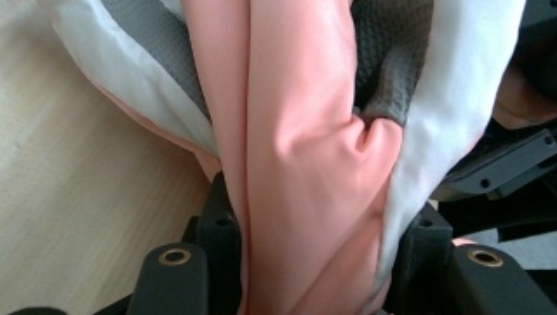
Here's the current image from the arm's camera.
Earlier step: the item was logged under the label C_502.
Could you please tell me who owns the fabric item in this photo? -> Sorry, the photo can't show that.
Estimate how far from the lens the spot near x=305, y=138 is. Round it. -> The spot near x=305, y=138 sits about 3 inches away.
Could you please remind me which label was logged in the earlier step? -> C_502
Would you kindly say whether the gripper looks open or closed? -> The gripper's jaws look partly open, with bunched fabric between them.
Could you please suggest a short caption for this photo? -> Gripper with pink, white and grey fabric
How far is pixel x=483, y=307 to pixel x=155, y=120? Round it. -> Somewhere around 3 inches.
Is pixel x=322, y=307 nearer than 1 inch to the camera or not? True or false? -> false
